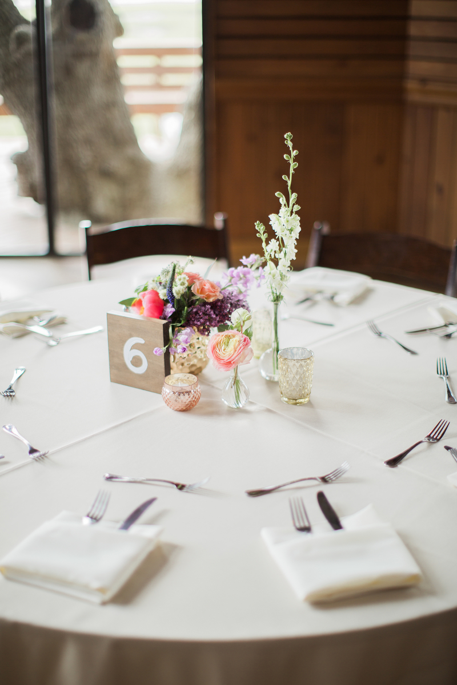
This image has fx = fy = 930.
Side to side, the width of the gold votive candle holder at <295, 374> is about 0.06 meters.
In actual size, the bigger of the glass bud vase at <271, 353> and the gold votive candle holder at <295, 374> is the glass bud vase.
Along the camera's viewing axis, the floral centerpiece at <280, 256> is 1.60 meters out.
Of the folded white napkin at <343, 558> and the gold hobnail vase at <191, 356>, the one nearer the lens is the folded white napkin.
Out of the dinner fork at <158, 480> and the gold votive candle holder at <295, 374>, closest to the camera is the dinner fork.
